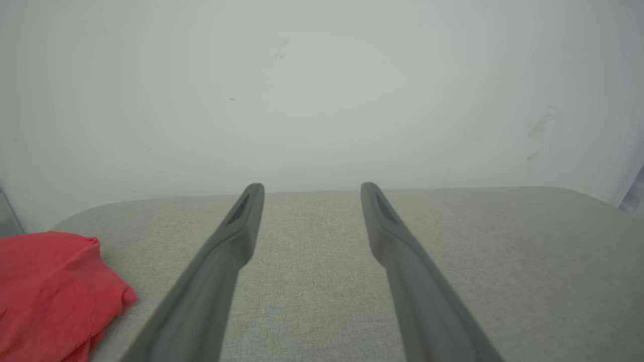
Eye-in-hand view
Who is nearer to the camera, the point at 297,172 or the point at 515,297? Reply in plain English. The point at 515,297.
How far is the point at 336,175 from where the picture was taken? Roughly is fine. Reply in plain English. Somewhere near 66 cm.
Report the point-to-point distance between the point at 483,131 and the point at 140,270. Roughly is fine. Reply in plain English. 80 cm or so.
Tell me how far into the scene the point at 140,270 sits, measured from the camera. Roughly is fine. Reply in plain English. Roughly 29 cm from the viewpoint.
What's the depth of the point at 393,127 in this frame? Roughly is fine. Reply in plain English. About 63 cm from the camera.
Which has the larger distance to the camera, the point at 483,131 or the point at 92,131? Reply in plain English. That's the point at 483,131.
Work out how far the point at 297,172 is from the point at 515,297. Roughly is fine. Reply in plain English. Looks like 49 cm.
